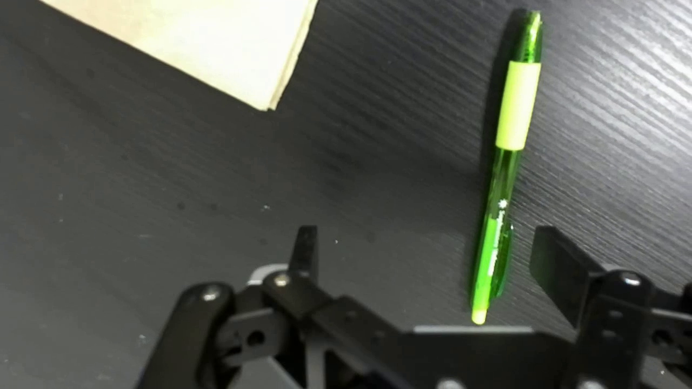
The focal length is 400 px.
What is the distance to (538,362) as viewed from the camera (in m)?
0.086

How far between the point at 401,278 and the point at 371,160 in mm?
63

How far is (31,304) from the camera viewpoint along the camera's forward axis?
22.6 centimetres

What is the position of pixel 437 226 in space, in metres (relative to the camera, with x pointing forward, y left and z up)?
(0.180, -0.040, -0.014)

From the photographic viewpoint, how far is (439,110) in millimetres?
157

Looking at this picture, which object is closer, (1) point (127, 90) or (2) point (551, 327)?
(1) point (127, 90)

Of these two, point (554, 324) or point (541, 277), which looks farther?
point (554, 324)

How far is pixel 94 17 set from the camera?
6.05 inches

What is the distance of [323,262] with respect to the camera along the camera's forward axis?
0.638ft

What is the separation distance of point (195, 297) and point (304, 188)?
8.2 cm

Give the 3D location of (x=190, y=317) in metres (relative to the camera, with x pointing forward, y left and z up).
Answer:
(0.097, 0.039, -0.030)

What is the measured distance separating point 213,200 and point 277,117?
2.05 inches

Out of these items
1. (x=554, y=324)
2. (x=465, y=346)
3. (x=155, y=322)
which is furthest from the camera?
(x=155, y=322)

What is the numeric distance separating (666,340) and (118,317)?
0.813 ft

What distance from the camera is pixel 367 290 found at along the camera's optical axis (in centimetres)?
19.9

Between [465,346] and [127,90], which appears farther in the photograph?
[127,90]

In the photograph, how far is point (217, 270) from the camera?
0.664ft

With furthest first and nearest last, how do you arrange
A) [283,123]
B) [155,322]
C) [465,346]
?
[155,322]
[283,123]
[465,346]

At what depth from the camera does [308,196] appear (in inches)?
7.06

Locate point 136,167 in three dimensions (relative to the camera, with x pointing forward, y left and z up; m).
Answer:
(0.181, 0.097, 0.013)

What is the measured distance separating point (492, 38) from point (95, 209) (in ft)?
0.632

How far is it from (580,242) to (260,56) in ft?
0.519

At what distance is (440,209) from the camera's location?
6.93 inches
